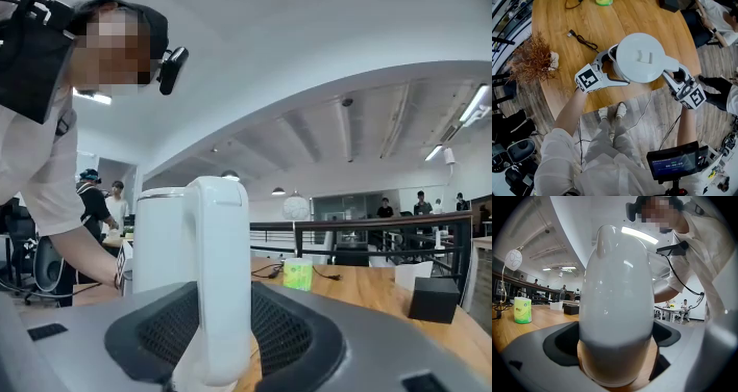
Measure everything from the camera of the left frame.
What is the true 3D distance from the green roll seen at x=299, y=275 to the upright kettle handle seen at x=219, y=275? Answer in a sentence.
The distance separating the green roll seen at x=299, y=275 and the upright kettle handle seen at x=219, y=275 is roughly 44.6 centimeters.
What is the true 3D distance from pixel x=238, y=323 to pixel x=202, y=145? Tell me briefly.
The distance separating pixel x=238, y=323 and pixel x=202, y=145 is roughly 245.6 centimeters.
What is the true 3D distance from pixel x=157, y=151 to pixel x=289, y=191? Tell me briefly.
The distance separating pixel x=157, y=151 and pixel x=289, y=191 is roughly 520.2 centimeters.
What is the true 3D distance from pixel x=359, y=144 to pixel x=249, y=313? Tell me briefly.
The distance separating pixel x=359, y=144 and pixel x=249, y=313 is roughly 646.6 centimeters.
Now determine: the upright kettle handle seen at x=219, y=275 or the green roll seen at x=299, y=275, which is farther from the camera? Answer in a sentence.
In terms of distance to the camera, between the upright kettle handle seen at x=219, y=275 and the green roll seen at x=299, y=275 the larger belongs to the green roll.
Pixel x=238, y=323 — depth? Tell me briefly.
Along the camera's viewing axis, pixel x=238, y=323 is 9.6 centimeters out.
